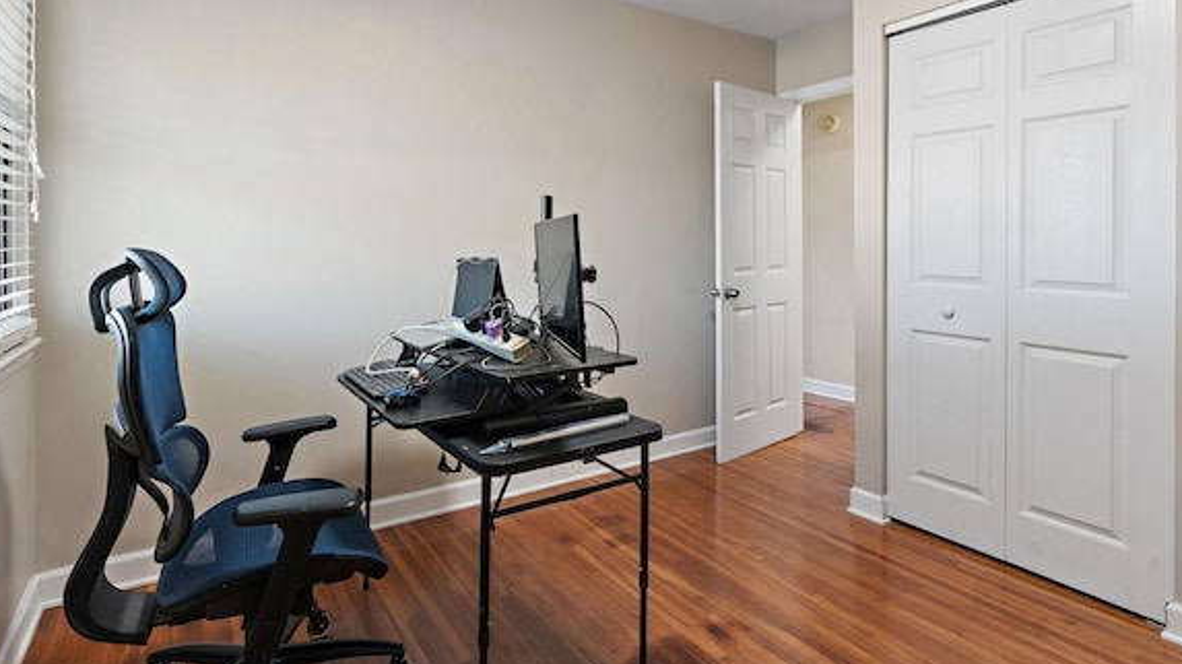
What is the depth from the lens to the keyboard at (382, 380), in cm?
211.2
